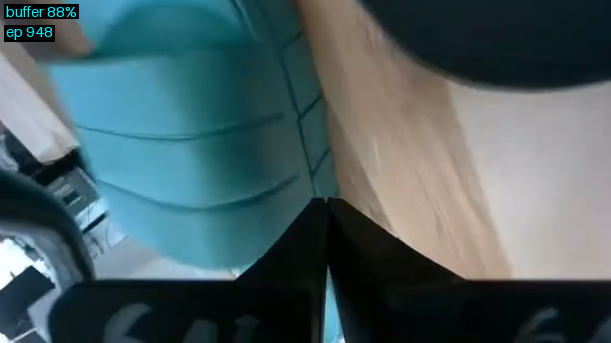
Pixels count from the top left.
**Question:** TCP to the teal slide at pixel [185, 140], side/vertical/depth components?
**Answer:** left 1.7 inches, up 0.9 inches, forward 0.1 inches

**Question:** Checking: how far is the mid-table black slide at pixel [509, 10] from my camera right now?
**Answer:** 3.0 inches

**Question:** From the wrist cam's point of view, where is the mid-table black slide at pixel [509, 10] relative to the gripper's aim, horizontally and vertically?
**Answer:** right 1.4 inches, up 2.3 inches

